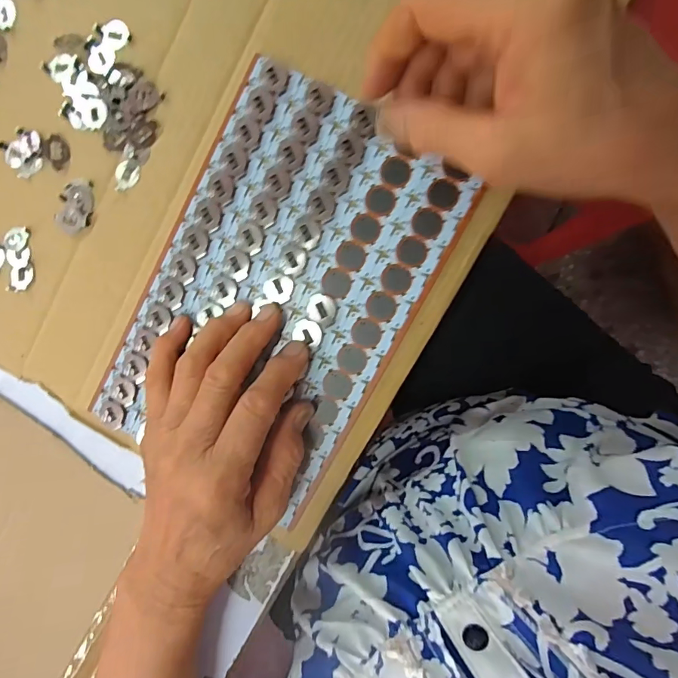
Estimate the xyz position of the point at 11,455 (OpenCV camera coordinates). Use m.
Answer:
(-0.345, 0.123, 0.411)

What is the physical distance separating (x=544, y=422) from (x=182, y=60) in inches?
13.10

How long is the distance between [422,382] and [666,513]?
0.235 metres

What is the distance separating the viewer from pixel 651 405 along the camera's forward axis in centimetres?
44.6

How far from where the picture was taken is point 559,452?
0.928 feet

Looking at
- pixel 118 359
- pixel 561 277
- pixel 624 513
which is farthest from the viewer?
pixel 561 277

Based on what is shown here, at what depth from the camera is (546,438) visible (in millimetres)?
290

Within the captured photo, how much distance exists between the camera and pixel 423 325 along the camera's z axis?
0.861 ft

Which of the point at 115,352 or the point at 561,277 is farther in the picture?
the point at 561,277

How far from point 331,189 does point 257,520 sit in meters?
0.192

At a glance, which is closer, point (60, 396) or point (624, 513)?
point (624, 513)

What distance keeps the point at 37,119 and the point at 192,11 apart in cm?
12.4

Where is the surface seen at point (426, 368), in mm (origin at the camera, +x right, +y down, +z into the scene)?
(84, 28, 444)

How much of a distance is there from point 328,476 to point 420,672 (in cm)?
10.1

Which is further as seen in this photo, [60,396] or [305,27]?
[60,396]

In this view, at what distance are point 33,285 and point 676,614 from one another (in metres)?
0.379

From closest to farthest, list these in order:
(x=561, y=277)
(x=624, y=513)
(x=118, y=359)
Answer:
(x=624, y=513) < (x=118, y=359) < (x=561, y=277)

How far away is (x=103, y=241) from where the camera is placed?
26.2cm

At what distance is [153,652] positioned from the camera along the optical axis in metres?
0.231

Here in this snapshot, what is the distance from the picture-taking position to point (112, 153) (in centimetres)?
25.3

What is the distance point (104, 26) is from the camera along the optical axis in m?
0.242

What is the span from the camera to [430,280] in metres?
0.256

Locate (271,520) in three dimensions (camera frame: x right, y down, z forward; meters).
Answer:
(-0.039, 0.100, 0.239)
